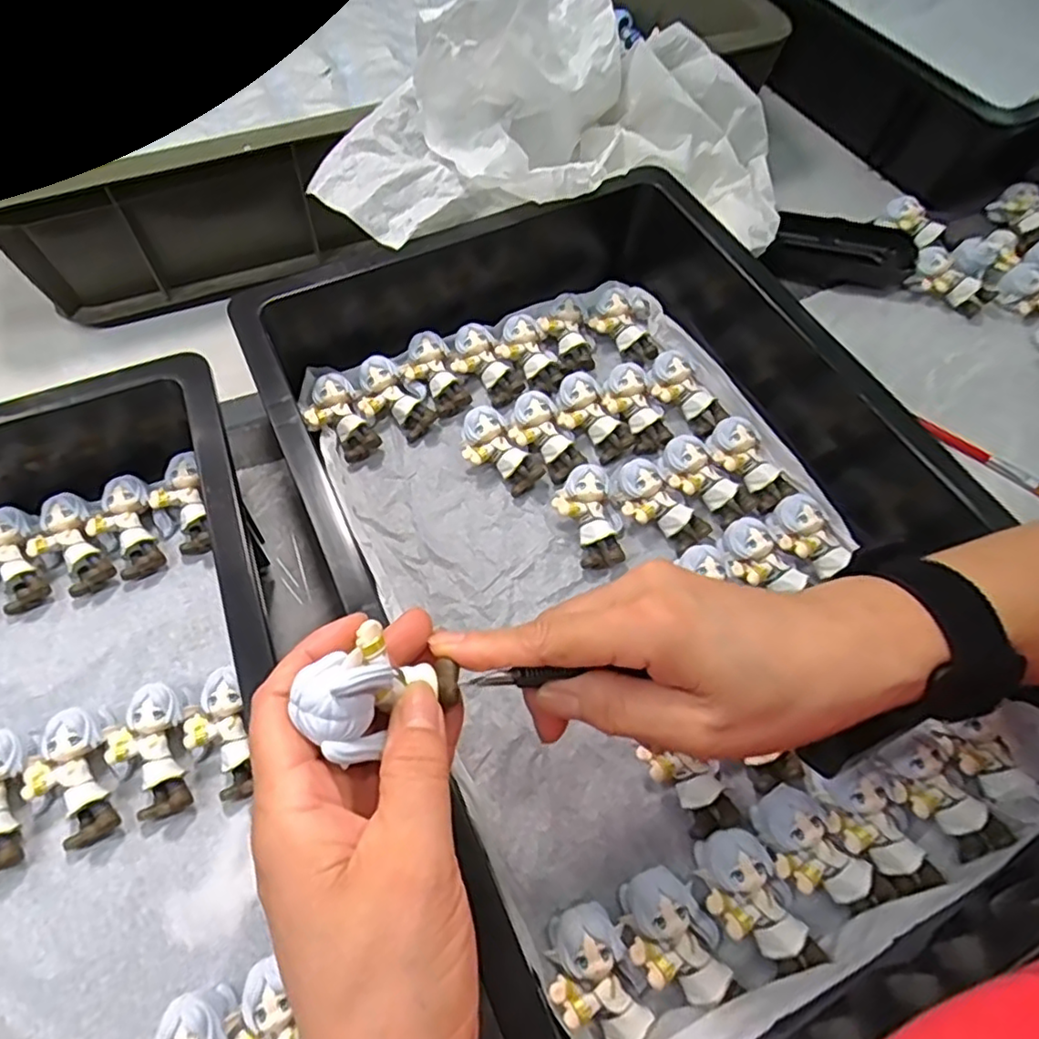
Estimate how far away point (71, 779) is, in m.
0.299
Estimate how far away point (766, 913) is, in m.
0.281
